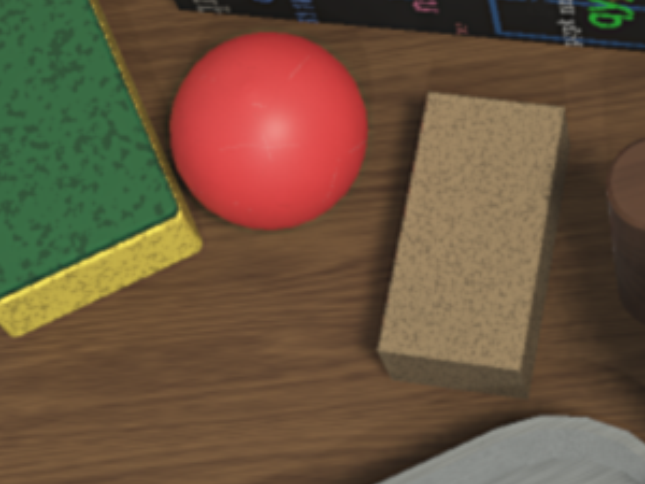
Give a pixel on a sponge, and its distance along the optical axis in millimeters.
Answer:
(35, 143), 598 millimeters

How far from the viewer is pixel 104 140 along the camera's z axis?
59.4 centimetres

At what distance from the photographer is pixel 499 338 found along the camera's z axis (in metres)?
0.554

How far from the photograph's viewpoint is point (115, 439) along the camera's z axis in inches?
23.56

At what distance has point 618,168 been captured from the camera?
50.9 centimetres

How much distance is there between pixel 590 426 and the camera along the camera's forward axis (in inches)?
21.08
